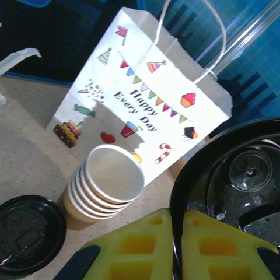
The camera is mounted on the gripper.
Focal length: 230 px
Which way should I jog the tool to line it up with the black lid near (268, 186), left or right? right
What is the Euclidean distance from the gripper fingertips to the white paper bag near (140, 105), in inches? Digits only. 11.1
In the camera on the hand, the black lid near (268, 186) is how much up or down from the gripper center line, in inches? 0.4 up
